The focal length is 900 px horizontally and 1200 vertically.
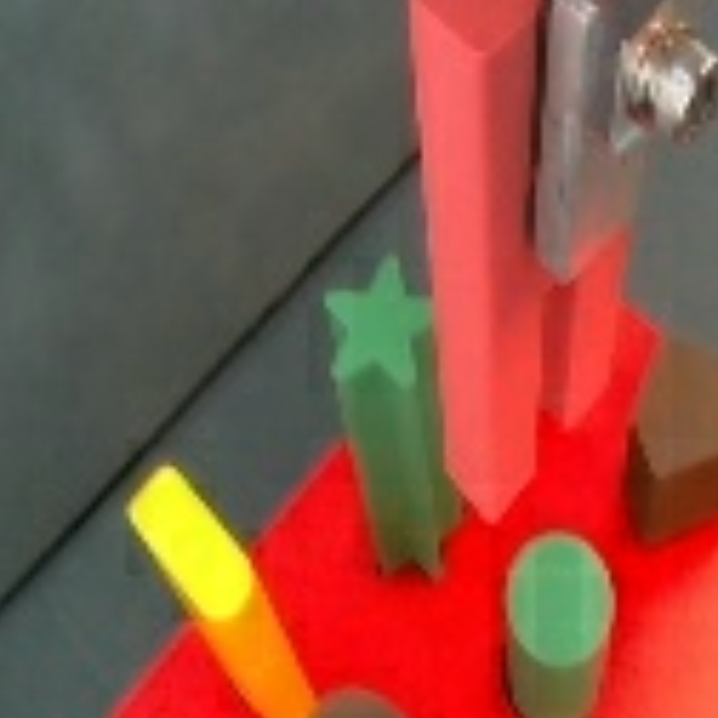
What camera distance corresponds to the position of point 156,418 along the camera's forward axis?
43.2cm

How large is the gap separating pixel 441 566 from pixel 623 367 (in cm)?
9.9

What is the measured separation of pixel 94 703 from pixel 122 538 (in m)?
0.057

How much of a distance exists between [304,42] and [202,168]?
71 millimetres

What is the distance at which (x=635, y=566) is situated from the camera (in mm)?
318

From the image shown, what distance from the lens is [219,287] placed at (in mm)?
442

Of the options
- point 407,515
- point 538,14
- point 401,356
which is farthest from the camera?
point 407,515

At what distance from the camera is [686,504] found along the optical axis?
296 millimetres

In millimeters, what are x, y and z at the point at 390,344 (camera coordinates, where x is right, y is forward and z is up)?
(9, 254, 3)

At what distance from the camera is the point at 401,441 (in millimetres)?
272

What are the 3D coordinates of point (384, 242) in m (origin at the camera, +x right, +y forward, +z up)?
(0.014, 0.468, 0.046)

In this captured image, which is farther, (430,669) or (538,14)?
(430,669)

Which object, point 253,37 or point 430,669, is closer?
point 430,669

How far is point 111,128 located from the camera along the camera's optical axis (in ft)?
1.369

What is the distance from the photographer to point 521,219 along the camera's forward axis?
0.141 meters

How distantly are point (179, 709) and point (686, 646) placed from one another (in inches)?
7.08

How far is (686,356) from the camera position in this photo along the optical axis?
0.966ft

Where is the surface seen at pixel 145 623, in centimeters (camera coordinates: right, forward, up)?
(-9.0, 39.7, -8.5)

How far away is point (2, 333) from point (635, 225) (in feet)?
0.983

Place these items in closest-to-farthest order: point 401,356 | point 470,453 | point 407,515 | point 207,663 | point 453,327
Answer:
point 453,327 → point 470,453 → point 401,356 → point 407,515 → point 207,663

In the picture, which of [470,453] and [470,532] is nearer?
[470,453]

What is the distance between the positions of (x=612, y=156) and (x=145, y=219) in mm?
328

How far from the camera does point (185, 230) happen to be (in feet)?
1.423
